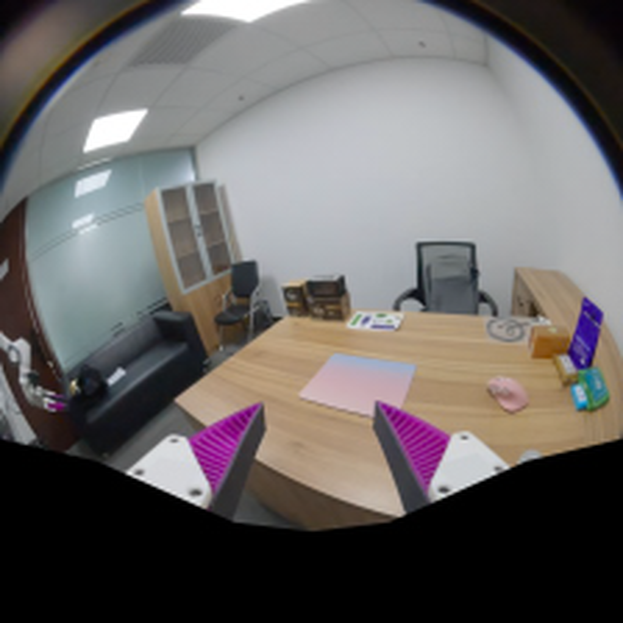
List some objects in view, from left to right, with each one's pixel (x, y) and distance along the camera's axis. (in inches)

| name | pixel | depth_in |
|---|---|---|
| black leather sofa | [162, 354] | 72.2 |
| wooden cabinet | [190, 232] | 91.9 |
| black chair | [243, 276] | 103.0 |
| brown box | [296, 290] | 40.7 |
| brown box | [296, 310] | 42.3 |
| brown box | [318, 307] | 38.9 |
| pink and blue mat | [346, 382] | 24.2 |
| black chair | [432, 257] | 56.4 |
| black bag | [451, 282] | 49.7 |
| coiled gray cable | [502, 329] | 25.0 |

